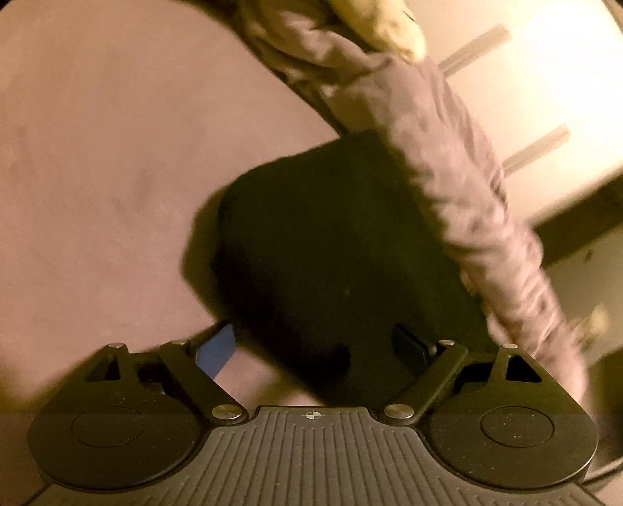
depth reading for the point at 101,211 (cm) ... 12.0
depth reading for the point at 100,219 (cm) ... 11.7
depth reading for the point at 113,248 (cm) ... 11.8
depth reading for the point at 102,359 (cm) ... 7.5
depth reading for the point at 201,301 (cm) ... 14.2
